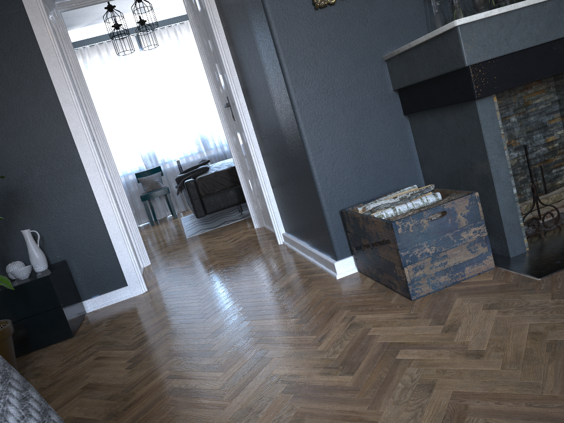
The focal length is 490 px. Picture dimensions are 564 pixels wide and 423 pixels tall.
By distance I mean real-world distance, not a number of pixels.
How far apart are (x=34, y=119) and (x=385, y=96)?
2.18m

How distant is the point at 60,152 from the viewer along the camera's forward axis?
3136 mm

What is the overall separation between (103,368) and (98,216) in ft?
4.36

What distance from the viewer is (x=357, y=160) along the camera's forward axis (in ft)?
7.89

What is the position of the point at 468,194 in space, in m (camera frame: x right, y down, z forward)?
(0.74, -0.10, 1.95)

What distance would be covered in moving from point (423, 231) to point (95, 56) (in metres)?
6.84

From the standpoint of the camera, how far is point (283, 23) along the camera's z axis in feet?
7.38

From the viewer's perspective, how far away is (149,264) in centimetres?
426

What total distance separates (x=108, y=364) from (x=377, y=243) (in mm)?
1317

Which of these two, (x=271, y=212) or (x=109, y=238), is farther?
(x=271, y=212)

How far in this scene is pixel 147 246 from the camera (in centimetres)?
532

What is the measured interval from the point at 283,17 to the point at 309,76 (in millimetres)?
288

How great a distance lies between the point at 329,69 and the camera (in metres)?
2.32

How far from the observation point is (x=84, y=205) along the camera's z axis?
3.20 m

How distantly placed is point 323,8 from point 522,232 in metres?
1.34

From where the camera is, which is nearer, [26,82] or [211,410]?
[211,410]

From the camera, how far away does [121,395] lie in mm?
1851

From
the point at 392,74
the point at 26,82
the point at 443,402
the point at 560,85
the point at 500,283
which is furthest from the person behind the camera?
the point at 26,82

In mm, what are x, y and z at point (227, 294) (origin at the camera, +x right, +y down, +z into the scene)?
(-300, 418, 2701)

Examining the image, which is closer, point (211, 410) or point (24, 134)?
point (211, 410)

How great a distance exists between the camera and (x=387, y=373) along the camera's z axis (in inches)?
57.3

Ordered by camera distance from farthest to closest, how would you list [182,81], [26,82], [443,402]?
[182,81], [26,82], [443,402]

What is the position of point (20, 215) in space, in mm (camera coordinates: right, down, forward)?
(-1672, -23, 3119)
